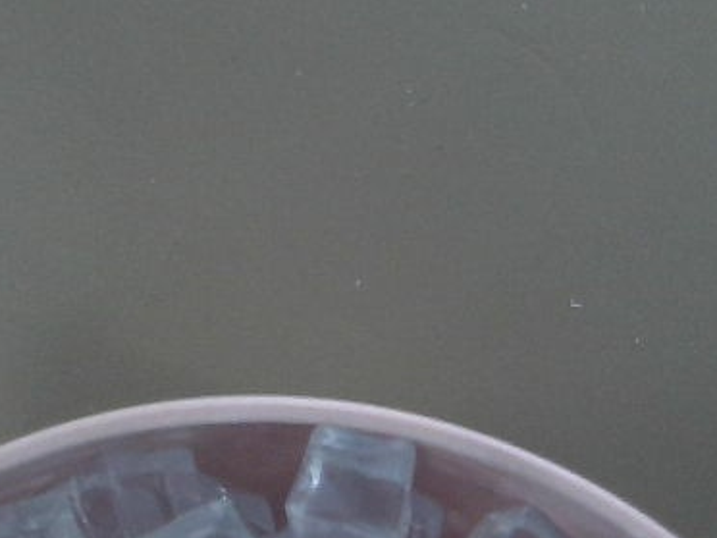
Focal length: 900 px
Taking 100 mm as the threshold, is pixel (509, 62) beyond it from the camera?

Yes.

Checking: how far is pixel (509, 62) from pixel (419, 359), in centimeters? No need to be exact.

About 8 cm, straight-line.

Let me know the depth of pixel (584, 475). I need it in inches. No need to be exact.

Somewhere near 9 in.

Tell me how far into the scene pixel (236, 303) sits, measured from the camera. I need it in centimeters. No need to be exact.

23 cm, roughly.

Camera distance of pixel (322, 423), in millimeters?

It's 156 mm away.

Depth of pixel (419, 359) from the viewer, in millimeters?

That's 228 mm.

